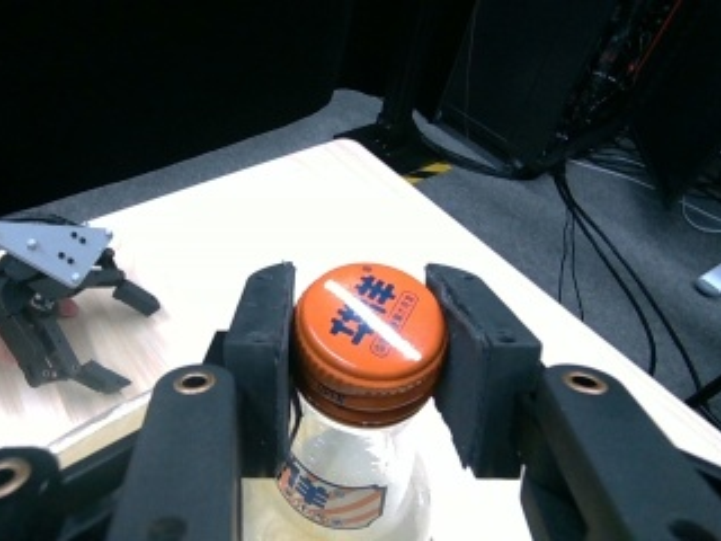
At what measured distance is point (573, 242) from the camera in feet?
5.33

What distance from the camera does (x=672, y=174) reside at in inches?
66.09

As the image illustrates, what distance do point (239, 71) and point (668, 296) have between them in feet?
4.54

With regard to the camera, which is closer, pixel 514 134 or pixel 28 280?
pixel 28 280

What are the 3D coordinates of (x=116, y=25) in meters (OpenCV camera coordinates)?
(-0.523, -0.524, 0.999)

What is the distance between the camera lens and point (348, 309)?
0.09 m

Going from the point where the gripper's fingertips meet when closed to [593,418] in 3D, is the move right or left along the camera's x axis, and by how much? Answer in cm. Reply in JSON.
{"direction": "right", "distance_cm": 3.0}

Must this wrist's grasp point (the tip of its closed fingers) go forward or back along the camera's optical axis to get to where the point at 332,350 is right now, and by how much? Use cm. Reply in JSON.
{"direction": "back", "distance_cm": 3.1}

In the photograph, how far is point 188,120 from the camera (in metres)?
1.27

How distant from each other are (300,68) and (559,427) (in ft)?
4.98

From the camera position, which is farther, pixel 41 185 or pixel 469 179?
pixel 469 179

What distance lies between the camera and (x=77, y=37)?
0.96m

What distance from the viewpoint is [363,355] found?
81 millimetres

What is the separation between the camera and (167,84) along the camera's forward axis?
3.812ft

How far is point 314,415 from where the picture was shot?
0.09m

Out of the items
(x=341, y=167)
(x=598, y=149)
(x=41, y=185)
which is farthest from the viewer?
(x=598, y=149)

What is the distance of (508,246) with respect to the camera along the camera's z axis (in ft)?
5.11

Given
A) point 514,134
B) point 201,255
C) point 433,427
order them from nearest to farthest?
1. point 433,427
2. point 201,255
3. point 514,134

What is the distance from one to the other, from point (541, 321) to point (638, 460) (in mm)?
496

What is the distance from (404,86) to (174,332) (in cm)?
131.5

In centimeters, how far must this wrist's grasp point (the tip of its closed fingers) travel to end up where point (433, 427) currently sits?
34.2

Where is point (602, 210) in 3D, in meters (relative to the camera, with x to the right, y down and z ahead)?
(0.825, -0.205, 1.755)

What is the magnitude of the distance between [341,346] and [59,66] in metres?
1.18

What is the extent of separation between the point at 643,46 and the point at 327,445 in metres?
2.19

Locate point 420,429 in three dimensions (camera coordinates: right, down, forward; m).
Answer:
(0.049, 0.134, 0.420)

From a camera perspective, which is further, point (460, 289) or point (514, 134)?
point (514, 134)

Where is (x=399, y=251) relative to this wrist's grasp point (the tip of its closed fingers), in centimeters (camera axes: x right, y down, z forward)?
(4.5, -2.8, 45.1)
